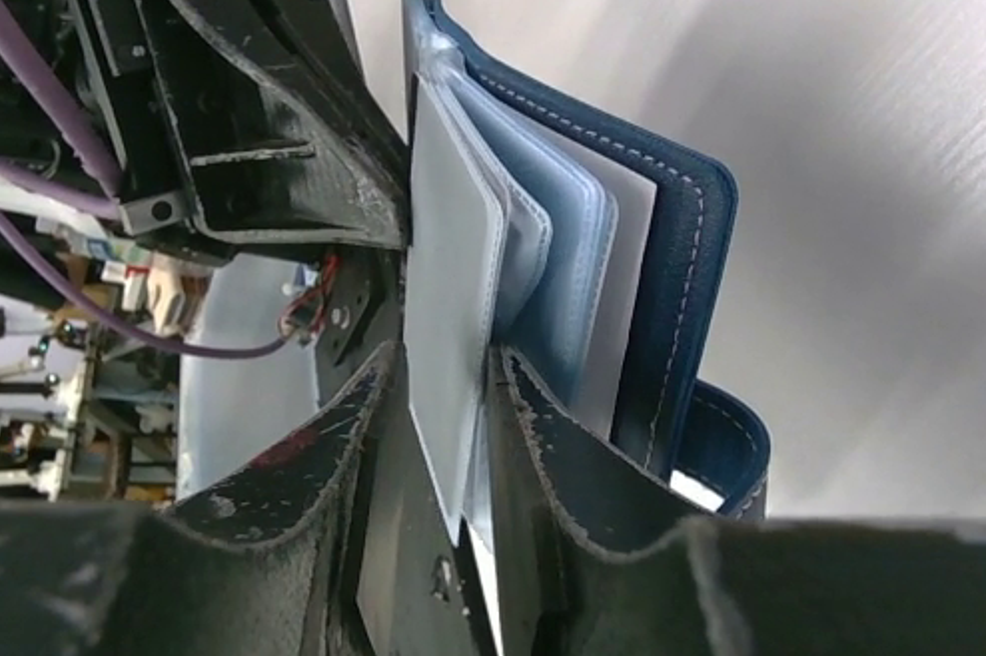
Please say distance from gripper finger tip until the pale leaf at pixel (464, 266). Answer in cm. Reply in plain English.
Roughly 1.9 cm.
